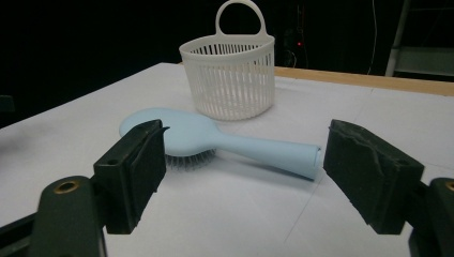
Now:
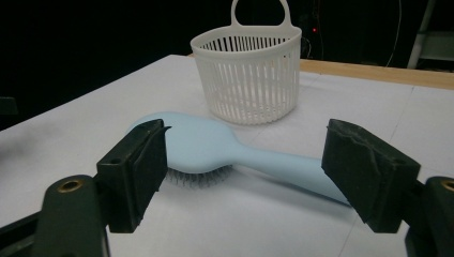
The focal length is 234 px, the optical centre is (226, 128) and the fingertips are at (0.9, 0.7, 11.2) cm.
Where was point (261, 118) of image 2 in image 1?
[242, 115]
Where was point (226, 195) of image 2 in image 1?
[209, 176]
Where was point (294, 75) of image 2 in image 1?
[270, 78]
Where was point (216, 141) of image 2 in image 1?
[201, 130]
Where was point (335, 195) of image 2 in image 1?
[301, 171]
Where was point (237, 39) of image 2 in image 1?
[221, 46]
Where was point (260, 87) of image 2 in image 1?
[240, 89]
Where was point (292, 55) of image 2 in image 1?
[266, 59]
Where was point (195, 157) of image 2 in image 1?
[182, 142]
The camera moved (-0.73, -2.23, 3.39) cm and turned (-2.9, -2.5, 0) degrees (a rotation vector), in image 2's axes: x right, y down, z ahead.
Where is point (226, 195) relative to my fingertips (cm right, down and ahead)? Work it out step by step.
Match in image 1: (209, 176)
Lens distortion: small
Corrected for the turn = (209, 176) rotated by (2.9, 2.5, 0) degrees = (219, 164)
Disparity in y = 164 - 195 = -31 px
Pixels from centre = 164 - 128 = 36 px
Depth = (focal length * move down - pixels from centre * move ahead) / disparity = (234 * (-2.23) - 36 * 3.39) / (-31) = (-521.82 - 122.04) / (-31) = -643.86 / (-31) = 20.8 cm
Right of the camera = (x - centre x) * depth / focal length = (226 - 226) * 20.8 / 234 = 0.0 cm
Down from the camera = (y - centre y) * depth / focal length = (195 - 128) * 20.8 / 234 = 6.0 cm
Offset = (right, down, depth) - fingertips = (0.0, 6.0, 20.8) - (0.9, 0.7, 11.2) = (-0.9, 5.3, 9.6) cm
Between the fingers? no
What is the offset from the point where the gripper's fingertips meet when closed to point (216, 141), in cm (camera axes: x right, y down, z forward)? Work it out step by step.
Match in image 1: (201, 130)
Lens distortion: small
Corrected for the turn = (201, 130) rotated by (2.9, 2.5, 0) degrees = (211, 118)
Disparity in y = 118 - 141 = -23 px
Pixels from centre = 118 - 128 = -10 px
Depth = (focal length * move down - pixels from centre * move ahead) / disparity = (234 * (-2.23) - (-10) * 3.39) / (-23) = (-521.82 - (-33.9)) / (-23) = -487.92 / (-23) = 21.2 cm
Right of the camera = (x - centre x) * depth / focal length = (216 - 226) * 21.2 / 234 = -0.9 cm
Down from the camera = (y - centre y) * depth / focal length = (141 - 128) * 21.2 / 234 = 1.2 cm
Offset = (right, down, depth) - fingertips = (-0.9, 1.2, 21.2) - (0.9, 0.7, 11.2) = (-1.8, 0.5, 10.0) cm
Between the fingers? no
